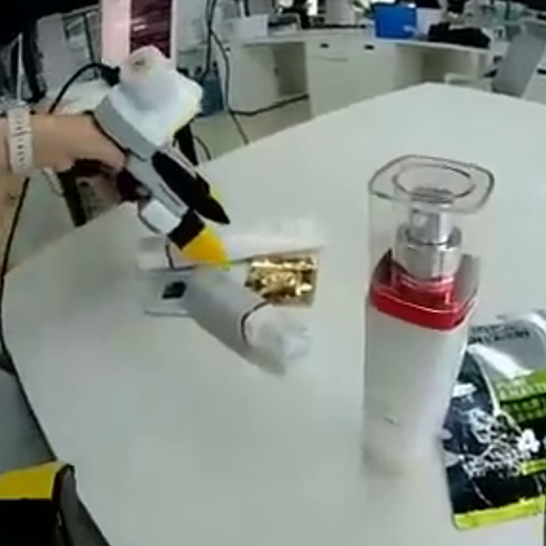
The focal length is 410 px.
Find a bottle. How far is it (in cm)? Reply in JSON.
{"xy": [424, 196], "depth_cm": 12.3}
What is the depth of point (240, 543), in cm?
18.6
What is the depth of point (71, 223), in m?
1.55
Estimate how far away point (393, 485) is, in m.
0.21
